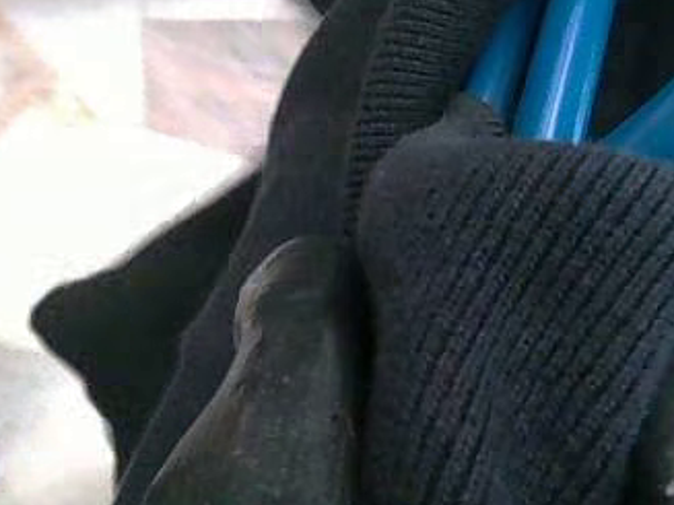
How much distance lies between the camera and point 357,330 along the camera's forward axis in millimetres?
72

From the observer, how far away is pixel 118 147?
3.170 feet

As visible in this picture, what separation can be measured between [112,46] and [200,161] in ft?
0.708

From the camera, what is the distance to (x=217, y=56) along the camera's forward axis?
107.3 centimetres

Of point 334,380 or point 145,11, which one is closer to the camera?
point 334,380

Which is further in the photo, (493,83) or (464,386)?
(493,83)

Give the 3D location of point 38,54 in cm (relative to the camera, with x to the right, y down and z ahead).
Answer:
(-36.3, -24.1, 103.2)

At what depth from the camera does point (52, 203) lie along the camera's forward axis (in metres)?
0.913

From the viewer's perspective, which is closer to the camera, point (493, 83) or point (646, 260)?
point (646, 260)

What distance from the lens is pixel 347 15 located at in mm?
109

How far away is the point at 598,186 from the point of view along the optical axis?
60 mm

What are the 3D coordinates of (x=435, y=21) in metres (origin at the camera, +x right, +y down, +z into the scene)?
(0.011, -0.026, 0.092)

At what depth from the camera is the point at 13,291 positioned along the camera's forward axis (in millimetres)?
846

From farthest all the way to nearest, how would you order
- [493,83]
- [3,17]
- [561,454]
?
[3,17] → [493,83] → [561,454]

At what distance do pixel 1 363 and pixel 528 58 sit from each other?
2.605 ft

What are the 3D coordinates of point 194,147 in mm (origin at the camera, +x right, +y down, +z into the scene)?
(-165, -122, 982)

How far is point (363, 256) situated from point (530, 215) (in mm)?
20

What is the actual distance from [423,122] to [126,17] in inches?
42.36

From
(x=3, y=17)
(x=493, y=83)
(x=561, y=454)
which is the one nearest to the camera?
(x=561, y=454)

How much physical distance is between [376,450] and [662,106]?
42 mm

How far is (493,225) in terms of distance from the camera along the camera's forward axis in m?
0.062

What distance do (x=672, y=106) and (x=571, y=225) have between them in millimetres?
23

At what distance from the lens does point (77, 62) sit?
40.62 inches
